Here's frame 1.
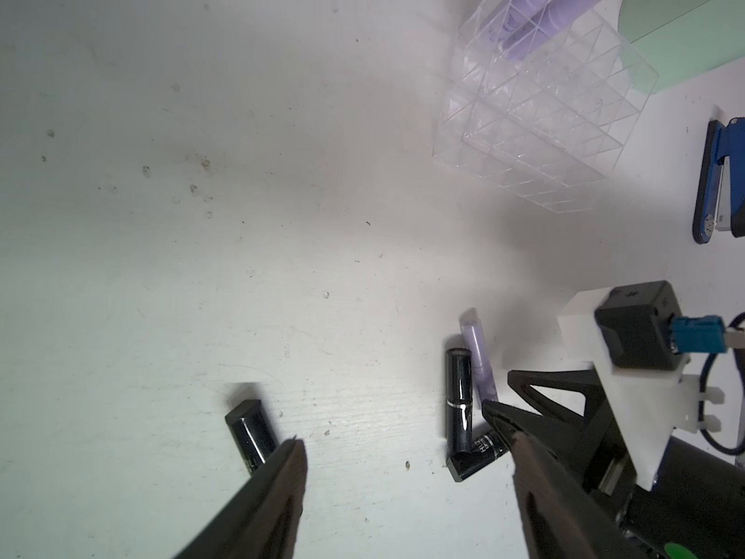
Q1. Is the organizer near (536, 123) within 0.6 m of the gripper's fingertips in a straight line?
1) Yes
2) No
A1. 1) Yes

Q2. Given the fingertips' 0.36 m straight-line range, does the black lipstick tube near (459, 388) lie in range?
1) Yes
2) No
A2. 1) Yes

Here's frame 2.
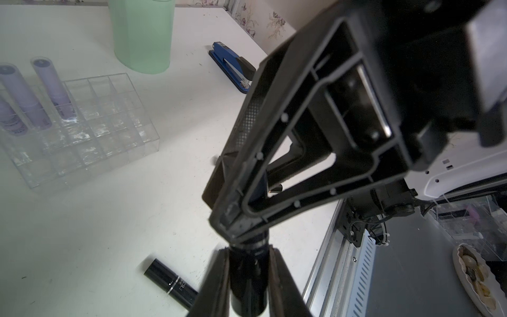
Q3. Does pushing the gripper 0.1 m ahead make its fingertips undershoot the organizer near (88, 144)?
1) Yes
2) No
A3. 1) Yes

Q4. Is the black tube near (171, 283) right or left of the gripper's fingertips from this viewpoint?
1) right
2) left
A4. 2) left

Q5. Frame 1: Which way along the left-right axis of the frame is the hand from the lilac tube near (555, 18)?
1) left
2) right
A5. 1) left

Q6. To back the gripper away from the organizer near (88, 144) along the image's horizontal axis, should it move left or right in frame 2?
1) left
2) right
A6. 2) right

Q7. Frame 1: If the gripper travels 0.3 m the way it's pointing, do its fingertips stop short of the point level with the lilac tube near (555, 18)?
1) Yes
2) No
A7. 2) No

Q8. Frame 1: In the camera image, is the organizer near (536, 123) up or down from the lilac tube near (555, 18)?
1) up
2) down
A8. 2) down

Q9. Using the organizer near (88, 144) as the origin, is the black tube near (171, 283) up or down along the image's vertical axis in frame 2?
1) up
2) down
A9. 2) down

